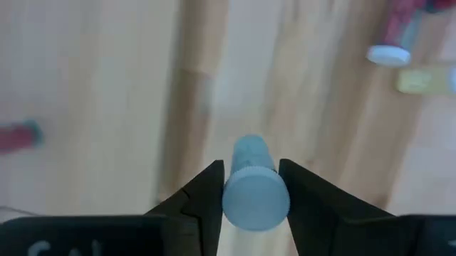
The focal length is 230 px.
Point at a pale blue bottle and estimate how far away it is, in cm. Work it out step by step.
Location: (253, 188)
Edges: (226, 183), (284, 183)
Apparent size = 284 - 226 = 58 px
Physical size: about 2.1 cm
Depth = focal length * physical size / apparent size = 230 * 2.1 / 58 = 8.3 cm
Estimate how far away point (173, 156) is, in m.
0.218
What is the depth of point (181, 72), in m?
0.204
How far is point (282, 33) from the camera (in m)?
0.192
